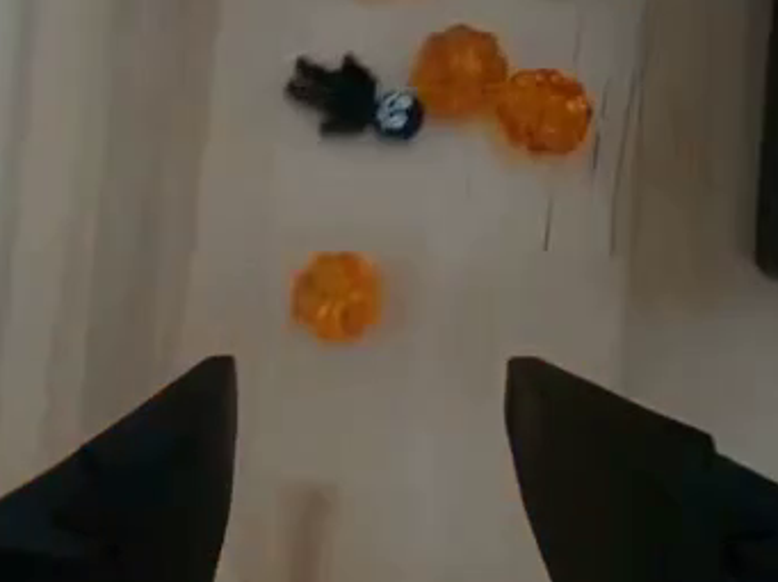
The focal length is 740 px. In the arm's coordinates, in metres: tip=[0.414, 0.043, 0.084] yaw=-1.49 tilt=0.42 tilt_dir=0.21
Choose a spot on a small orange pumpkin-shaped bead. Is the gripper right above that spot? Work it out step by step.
Small orange pumpkin-shaped bead: pixel (341, 281)
Where the gripper would land: (381, 362)
Gap right in the image ≈ -0.009 m
Gap up in the image ≈ 0.020 m
Image right, in the arm's axes = (cos(yaw), sin(yaw)) = (cos(-1.49), sin(-1.49)) = (0.081, -0.997)
Image up, in the arm's axes = (-sin(yaw), cos(yaw)) = (0.997, 0.081)
Move = gap right × image right + gap up × image up = -0.009 × (0.081, -0.997) + 0.020 × (0.997, 0.081) = (0.019, 0.011) m
New position = tip + move = (0.414, 0.043) + (0.019, 0.011) = (0.433, 0.054) m
Distance to move = √(0.019² + 0.011²) = 0.022 m
Lined up (within 0.02 m)? 0.022 ≥ 0.02, so no
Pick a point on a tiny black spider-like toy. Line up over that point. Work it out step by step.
Tiny black spider-like toy: pixel (341, 90)
Where the gripper would land: (381, 362)
Gap right in the image ≈ -0.010 m
Gap up in the image ≈ 0.068 m
Image right, in the arm's axes = (cos(yaw), sin(yaw)) = (cos(-1.49), sin(-1.49)) = (0.081, -0.997)
Image up, in the arm's axes = (-sin(yaw), cos(yaw)) = (0.997, 0.081)
Move = gap right × image right + gap up × image up = -0.010 × (0.081, -0.997) + 0.068 × (0.997, 0.081) = (0.067, 0.015) m
New position = tip + move = (0.414, 0.043) + (0.067, 0.015) = (0.481, 0.058) m
Distance to move = √(0.067² + 0.015²) = 0.069 m
Lined up to begin with (within 0.02 m)? 0.069 ≥ 0.02, so no
